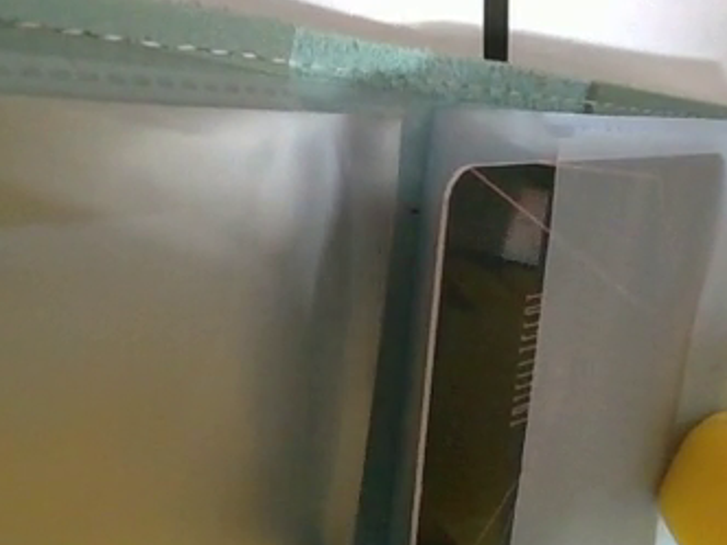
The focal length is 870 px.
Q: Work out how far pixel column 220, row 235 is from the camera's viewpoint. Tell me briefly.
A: The camera depth at pixel column 220, row 235 is 7.1 centimetres.
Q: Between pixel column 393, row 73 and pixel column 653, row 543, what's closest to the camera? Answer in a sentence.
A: Of pixel column 393, row 73 and pixel column 653, row 543, nearest the camera position is pixel column 393, row 73.
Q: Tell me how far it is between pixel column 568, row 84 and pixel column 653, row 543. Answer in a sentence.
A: The distance of pixel column 568, row 84 from pixel column 653, row 543 is about 6.8 centimetres.
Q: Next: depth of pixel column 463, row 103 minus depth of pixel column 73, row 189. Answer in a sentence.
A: In this image, pixel column 463, row 103 is behind pixel column 73, row 189 by roughly 2.3 centimetres.
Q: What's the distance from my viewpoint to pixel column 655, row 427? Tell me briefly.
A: Pixel column 655, row 427 is at a depth of 11.6 centimetres.
